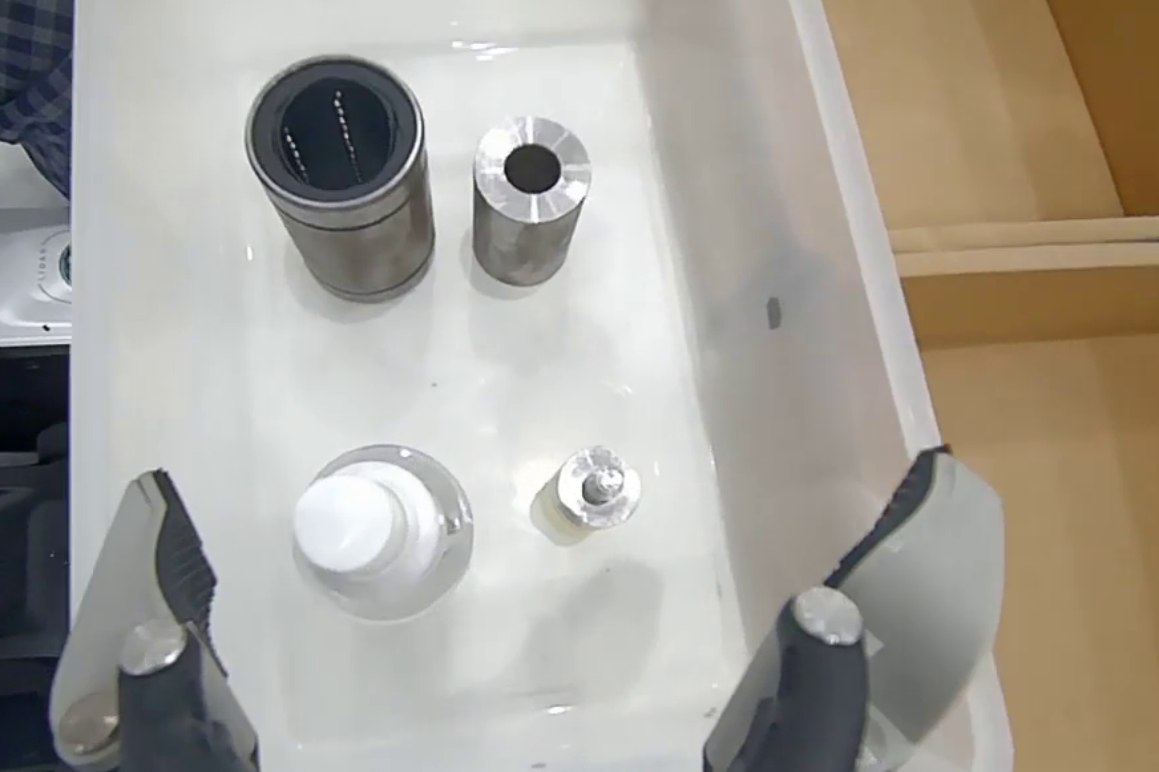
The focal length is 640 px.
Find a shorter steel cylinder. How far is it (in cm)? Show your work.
Location: (530, 166)
Edge pixels: (530, 285), (533, 117)
Size in pixels = sqrt((533 - 530)^2 + (285 - 117)^2) = 168 px
Real size: about 5.9 cm
Distance from the camera = focal length * real size / size in pixels = 640 * 5.9 / 168 = 22.5 cm
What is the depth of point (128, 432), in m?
0.152
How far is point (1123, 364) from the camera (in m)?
0.253
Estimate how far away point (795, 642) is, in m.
0.081
